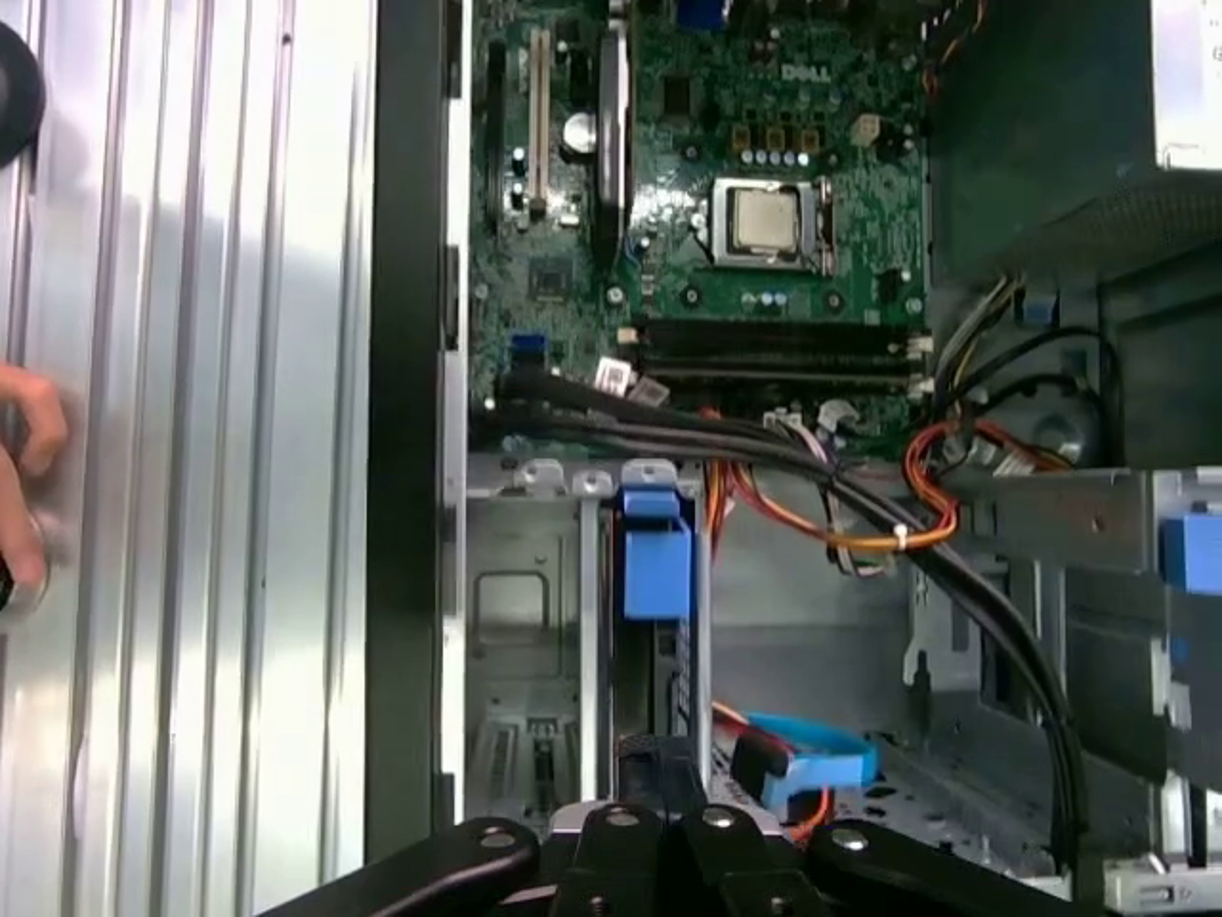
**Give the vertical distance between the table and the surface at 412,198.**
It's 17.4 cm up.

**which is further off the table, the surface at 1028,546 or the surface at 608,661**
It's the surface at 608,661.

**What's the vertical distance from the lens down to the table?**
It's 38.8 cm up.

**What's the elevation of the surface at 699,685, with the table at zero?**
Its height is 14.6 cm.

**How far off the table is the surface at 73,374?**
It's 0.0 cm up.

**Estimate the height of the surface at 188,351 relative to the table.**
It's 0.0 cm up.

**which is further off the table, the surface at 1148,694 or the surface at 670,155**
The surface at 1148,694 is higher.

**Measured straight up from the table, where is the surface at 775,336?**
It's 2.2 cm up.

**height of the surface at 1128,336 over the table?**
It's 2.3 cm up.

